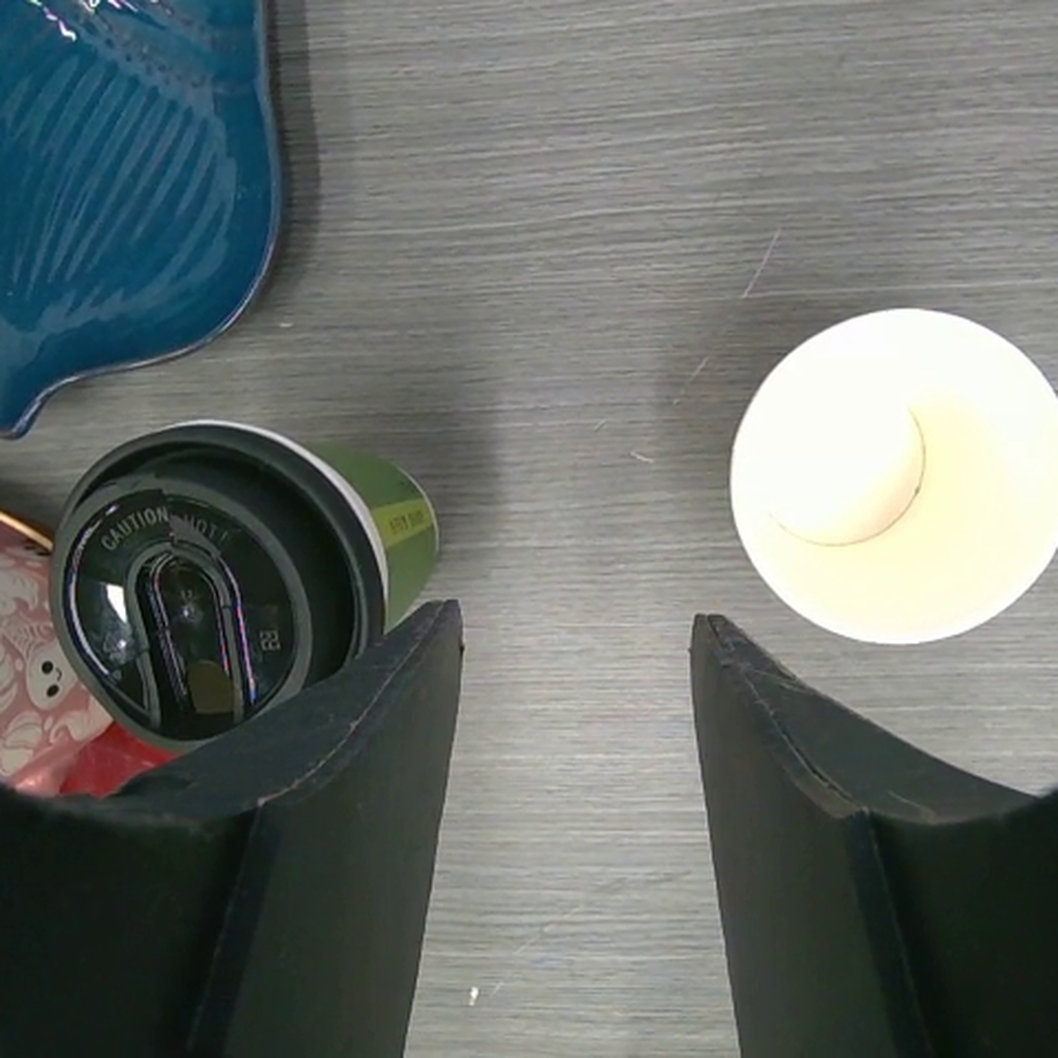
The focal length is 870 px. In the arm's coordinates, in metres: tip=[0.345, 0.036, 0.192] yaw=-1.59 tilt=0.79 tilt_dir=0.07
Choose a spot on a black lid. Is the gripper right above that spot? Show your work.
Black lid: pixel (214, 596)
Going straight down, the gripper lands at: (625, 535)
Error right in the picture ≈ -0.092 m
Error up in the picture ≈ -0.005 m
Picture right, in the arm's axes = (cos(yaw), sin(yaw)) = (cos(-1.59), sin(-1.59)) = (-0.019, -1.000)
Picture up, in the arm's axes = (-sin(yaw), cos(yaw)) = (1.000, -0.019)
Move = error right · picture right + error up · picture up = -0.092 · (-0.019, -1.000) + (-0.005) · (1.000, -0.019) = (-0.003, 0.092) m
New position = tip + move = (0.345, 0.036) + (-0.003, 0.092) = (0.342, 0.128) m
Length of the move = √((-0.003)² + 0.092²) = 0.092 m
Lined up (within 0.02 m)? 0.092 ≥ 0.02, so no
